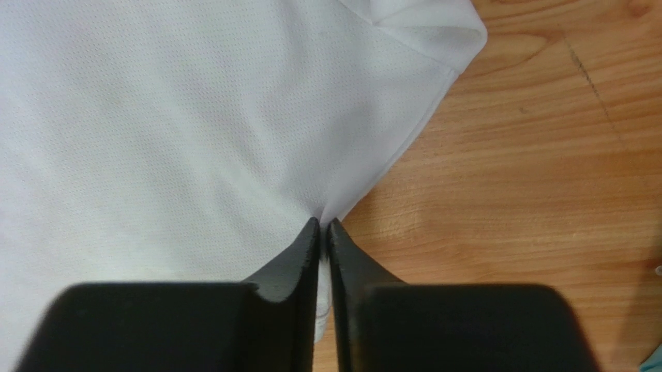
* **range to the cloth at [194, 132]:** 143 mm
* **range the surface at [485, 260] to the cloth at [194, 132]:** 145 mm
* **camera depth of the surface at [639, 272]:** 154 mm
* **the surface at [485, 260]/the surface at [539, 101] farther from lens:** the surface at [485, 260]
